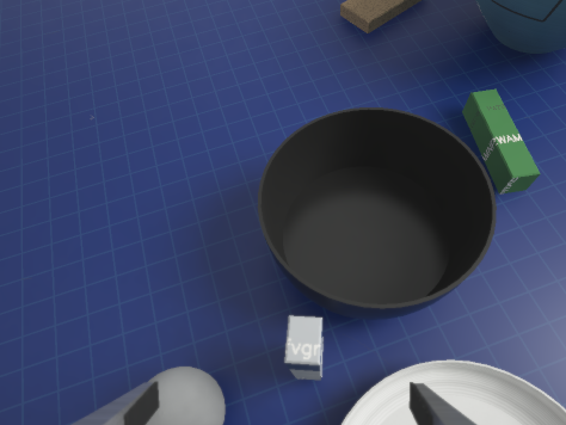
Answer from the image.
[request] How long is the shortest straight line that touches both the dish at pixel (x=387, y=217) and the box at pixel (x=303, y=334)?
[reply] about 0.013 m
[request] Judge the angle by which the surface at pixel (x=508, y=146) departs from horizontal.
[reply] about 0 deg
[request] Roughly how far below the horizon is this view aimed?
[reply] about 59 deg
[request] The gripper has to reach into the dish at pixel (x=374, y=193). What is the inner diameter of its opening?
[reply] about 0.117 m
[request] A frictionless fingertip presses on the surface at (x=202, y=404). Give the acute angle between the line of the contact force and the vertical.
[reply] about 48 deg
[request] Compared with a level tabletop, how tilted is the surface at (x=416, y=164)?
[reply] about 77 deg
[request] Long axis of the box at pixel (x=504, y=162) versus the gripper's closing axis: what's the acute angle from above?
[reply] about 81 deg
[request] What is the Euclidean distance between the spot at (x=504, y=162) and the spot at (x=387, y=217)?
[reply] about 0.082 m
